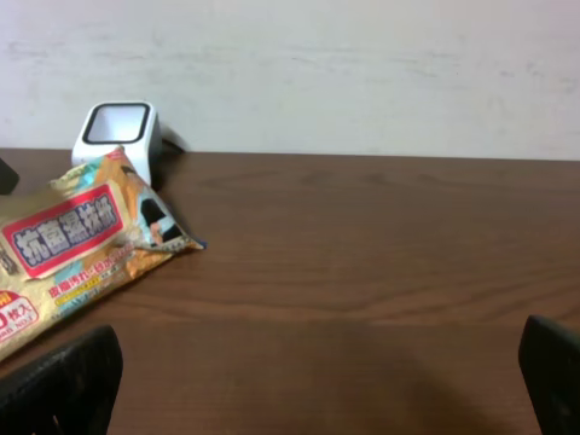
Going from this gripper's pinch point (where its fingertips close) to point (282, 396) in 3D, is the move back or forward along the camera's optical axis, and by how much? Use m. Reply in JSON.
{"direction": "forward", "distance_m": 0.168}

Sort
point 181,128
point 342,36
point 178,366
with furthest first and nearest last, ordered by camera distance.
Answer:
1. point 181,128
2. point 342,36
3. point 178,366

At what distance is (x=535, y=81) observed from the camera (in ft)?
1.74

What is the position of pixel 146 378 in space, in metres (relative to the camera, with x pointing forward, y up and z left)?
(0.278, -0.112, 0.099)

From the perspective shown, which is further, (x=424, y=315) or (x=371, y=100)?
(x=371, y=100)

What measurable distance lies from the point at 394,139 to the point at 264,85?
8.26 inches

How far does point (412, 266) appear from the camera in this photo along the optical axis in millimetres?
372

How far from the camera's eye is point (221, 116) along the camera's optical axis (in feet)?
1.93

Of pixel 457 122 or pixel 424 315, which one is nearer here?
pixel 424 315

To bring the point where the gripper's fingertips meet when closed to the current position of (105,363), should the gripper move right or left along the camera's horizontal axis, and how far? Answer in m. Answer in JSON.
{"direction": "left", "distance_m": 0.046}

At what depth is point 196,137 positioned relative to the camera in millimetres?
607

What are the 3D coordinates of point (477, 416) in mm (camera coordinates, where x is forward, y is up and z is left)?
(244, -128, -121)

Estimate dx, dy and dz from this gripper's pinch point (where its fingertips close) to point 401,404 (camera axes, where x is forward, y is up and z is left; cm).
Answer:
(16.0, -8.9, -6.9)

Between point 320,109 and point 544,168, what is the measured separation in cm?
34.2

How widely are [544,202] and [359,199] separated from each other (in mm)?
233

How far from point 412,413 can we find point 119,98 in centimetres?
55.6

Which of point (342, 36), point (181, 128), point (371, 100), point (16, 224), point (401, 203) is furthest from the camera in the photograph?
point (181, 128)

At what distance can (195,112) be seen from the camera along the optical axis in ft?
1.93

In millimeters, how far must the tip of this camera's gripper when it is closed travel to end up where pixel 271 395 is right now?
190

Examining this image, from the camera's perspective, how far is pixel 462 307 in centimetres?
32.5

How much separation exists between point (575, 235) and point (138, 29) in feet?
1.96

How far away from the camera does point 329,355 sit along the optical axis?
28.9 cm

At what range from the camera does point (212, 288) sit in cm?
35.5

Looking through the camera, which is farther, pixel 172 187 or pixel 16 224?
pixel 172 187

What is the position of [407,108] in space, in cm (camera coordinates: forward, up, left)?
(56.3, 16.0, -17.3)

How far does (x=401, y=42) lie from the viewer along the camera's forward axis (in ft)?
1.70

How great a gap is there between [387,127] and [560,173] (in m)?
0.26
